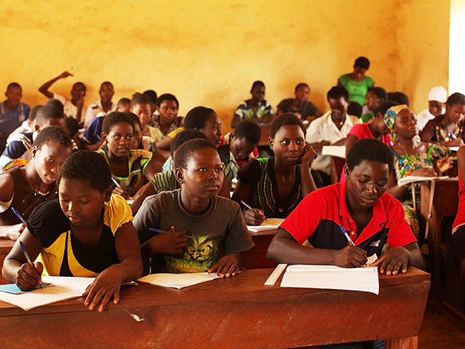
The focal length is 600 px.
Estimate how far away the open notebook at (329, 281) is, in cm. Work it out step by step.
Edges: (283, 273), (378, 280)
True span ≈ 32.4 cm
Span in pixels = sqrt((378 - 283)^2 + (280 - 273)^2) = 95 px
Distance = focal length * true span / span in pixels = 600 * 32.4 / 95 = 204.6 cm
